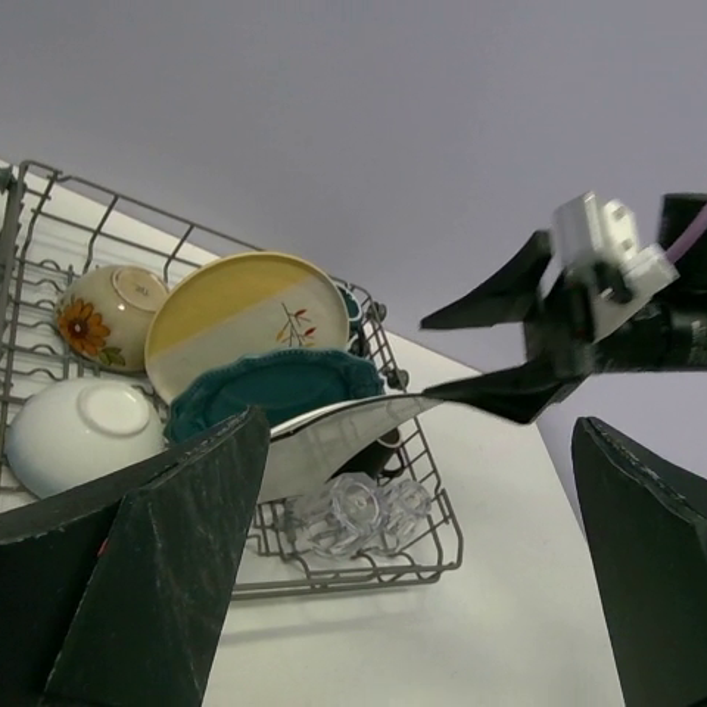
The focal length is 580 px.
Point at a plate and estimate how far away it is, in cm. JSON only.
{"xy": [248, 302], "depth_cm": 57.5}
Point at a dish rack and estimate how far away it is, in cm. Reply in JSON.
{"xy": [68, 224], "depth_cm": 66.0}
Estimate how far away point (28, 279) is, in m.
0.58
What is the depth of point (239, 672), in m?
0.48
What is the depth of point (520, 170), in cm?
82.6
